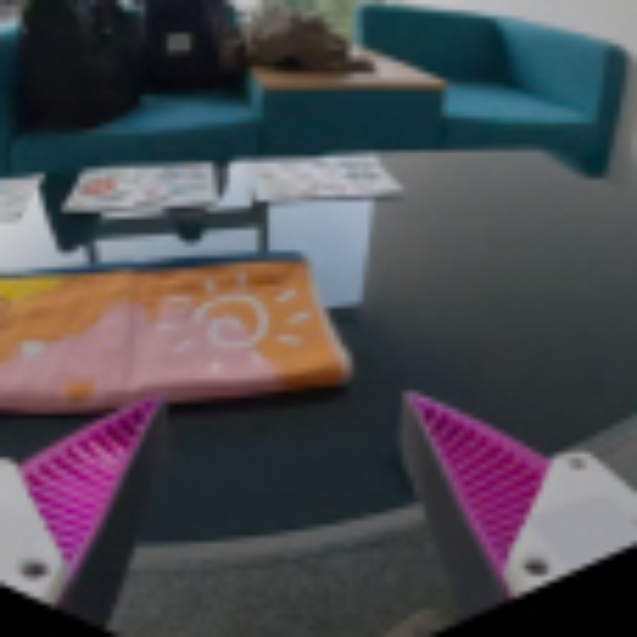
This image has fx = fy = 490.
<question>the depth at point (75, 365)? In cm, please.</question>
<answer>Roughly 35.1 cm from the viewpoint.</answer>
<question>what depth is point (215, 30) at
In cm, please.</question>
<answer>Somewhere near 123.1 cm.</answer>
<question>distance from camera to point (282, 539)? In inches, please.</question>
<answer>Point (282, 539) sits about 10.9 in away.</answer>
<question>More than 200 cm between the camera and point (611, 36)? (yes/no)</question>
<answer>No</answer>
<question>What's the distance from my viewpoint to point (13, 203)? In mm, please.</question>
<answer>About 584 mm from the camera.</answer>
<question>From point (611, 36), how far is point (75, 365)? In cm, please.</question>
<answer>I'd say 164.9 cm.</answer>
